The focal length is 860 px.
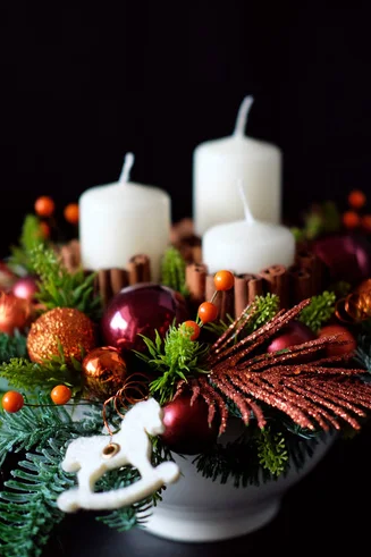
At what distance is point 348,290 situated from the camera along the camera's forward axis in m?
0.83

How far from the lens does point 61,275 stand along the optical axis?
0.82 m

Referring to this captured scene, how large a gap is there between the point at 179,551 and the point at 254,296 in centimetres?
25

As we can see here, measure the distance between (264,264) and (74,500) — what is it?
0.31 meters

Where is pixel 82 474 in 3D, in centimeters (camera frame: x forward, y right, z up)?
(60, -7, -14)

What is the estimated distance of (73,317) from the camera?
0.73 metres

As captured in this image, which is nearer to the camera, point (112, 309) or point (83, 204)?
point (112, 309)

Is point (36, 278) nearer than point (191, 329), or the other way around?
point (191, 329)

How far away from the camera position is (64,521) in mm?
856

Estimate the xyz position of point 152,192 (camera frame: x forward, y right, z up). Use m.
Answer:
(0.88, -0.03, 0.09)

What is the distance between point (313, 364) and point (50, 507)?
9.0 inches

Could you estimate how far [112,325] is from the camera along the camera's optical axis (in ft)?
2.34

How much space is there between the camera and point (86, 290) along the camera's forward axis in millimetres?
798

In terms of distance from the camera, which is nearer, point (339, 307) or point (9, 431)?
point (9, 431)

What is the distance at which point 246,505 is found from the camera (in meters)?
0.77

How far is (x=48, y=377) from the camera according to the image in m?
0.69

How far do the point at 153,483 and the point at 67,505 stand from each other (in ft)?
0.20

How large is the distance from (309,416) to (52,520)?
21 centimetres

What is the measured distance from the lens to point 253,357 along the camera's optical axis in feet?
2.23

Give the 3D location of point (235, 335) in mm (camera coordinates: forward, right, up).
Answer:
(682, 40, -45)

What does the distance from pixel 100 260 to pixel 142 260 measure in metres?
0.06
